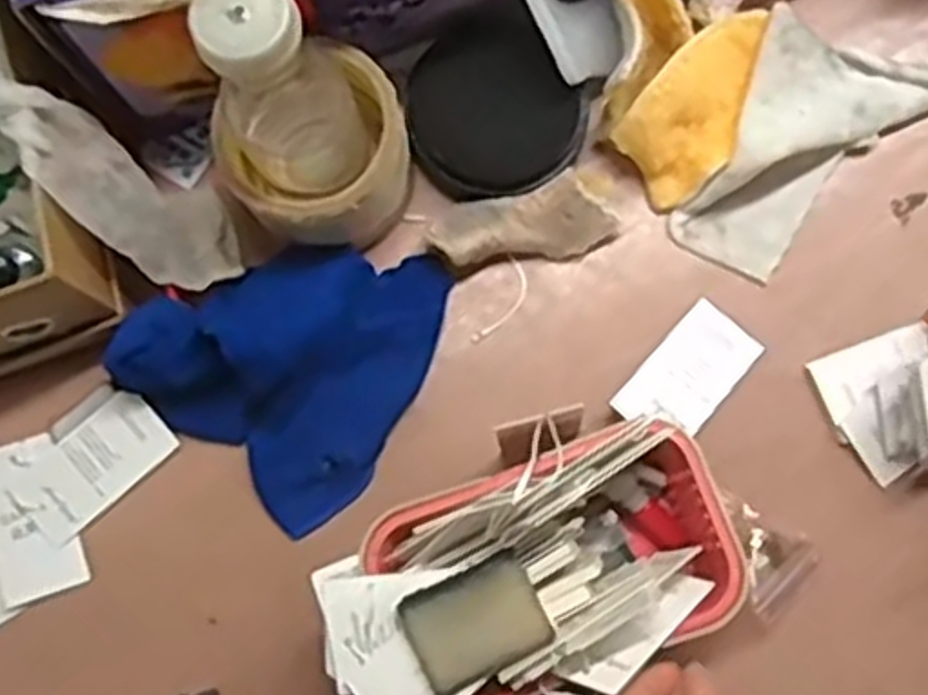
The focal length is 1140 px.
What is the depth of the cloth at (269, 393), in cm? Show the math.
Opposite edges: (449, 270), (255, 493)
Actual size ≈ 14.7 cm
Size in pixels = √((449 - 255)² + (493 - 270)²) = 296 px
Depth = focal length × actual size / size in pixels = 1140 × 14.7 / 296 = 56.6 cm
